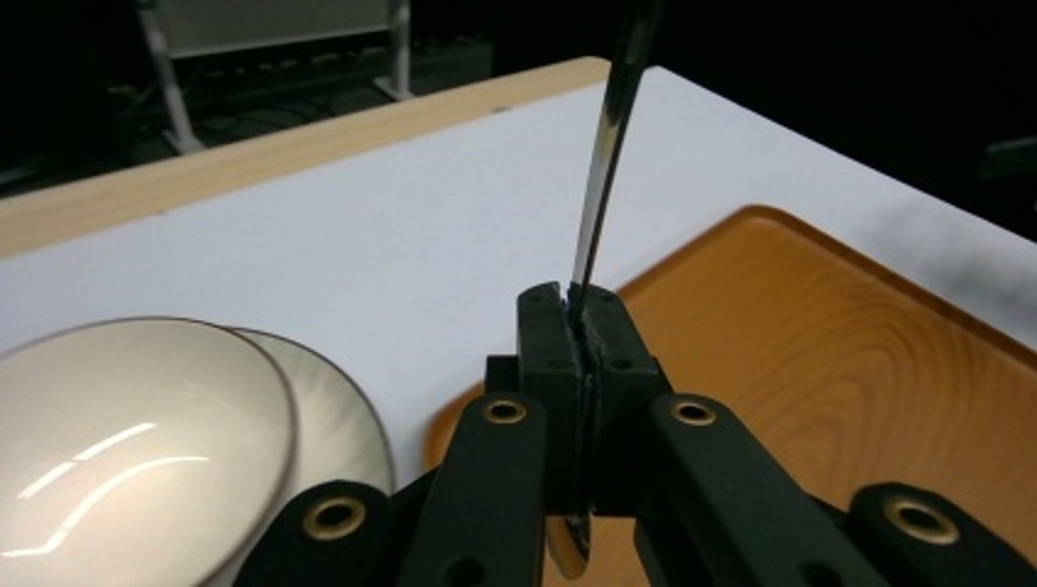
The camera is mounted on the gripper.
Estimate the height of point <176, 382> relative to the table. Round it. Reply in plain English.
It's 0.06 m up.
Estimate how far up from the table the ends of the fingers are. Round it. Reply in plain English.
The drop is 0.16 m.
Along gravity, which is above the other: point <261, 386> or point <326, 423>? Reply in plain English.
Point <261, 386> is higher.
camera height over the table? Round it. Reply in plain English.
It's 0.24 m up.
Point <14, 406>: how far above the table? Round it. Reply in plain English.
It's 0.06 m up.
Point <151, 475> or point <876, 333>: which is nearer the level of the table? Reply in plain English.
It's point <876, 333>.
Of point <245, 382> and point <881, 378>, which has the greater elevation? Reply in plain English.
It's point <245, 382>.
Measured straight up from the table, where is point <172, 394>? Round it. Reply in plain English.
Its height is 0.05 m.
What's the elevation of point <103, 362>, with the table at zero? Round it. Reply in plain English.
It's 0.07 m up.
